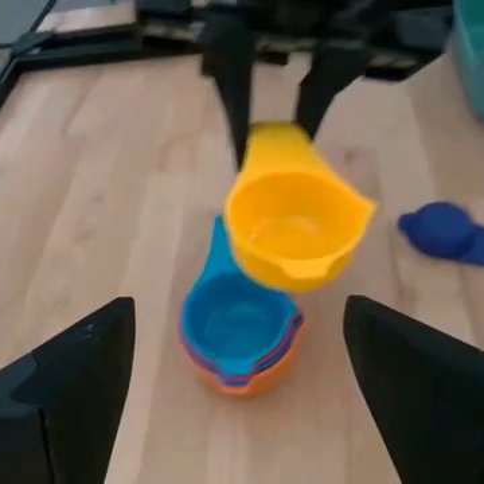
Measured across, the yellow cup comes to 6.6 cm.
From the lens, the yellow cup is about 22.9 cm away.
